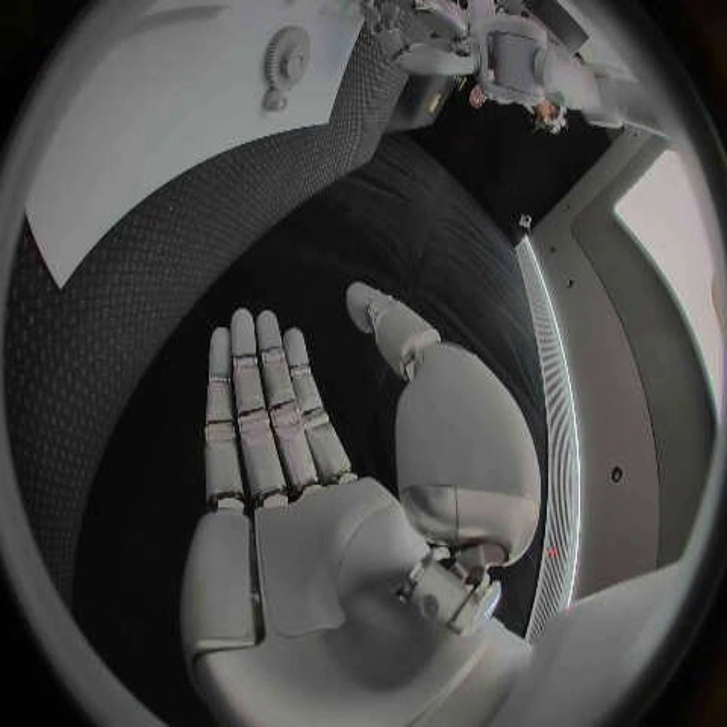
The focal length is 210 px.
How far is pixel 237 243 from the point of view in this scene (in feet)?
0.811

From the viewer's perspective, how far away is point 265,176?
22.0 cm

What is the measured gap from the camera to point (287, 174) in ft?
0.867

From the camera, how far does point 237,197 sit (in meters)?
0.194

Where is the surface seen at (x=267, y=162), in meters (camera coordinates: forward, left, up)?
(0.205, 0.122, 0.214)

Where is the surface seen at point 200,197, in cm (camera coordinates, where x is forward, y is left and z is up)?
(14.2, 16.0, 13.4)

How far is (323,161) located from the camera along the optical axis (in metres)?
0.341

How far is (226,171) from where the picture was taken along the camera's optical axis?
15.3cm

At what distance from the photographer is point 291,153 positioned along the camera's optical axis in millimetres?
238

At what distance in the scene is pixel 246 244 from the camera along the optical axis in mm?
274

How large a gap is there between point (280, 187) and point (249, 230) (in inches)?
3.13

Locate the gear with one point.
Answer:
(285, 62)
